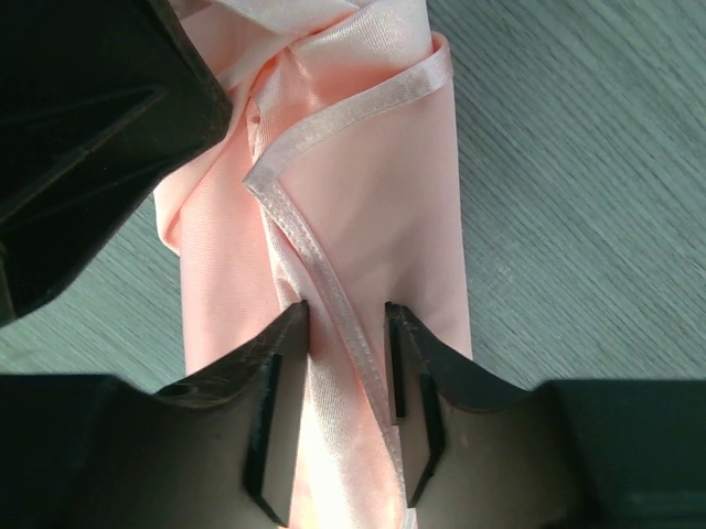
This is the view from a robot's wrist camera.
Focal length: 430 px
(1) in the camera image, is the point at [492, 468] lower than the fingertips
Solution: yes
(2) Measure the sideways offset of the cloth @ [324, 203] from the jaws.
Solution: 6 millimetres left
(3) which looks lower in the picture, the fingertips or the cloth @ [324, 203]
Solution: the fingertips
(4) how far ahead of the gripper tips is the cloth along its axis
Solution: 18 millimetres
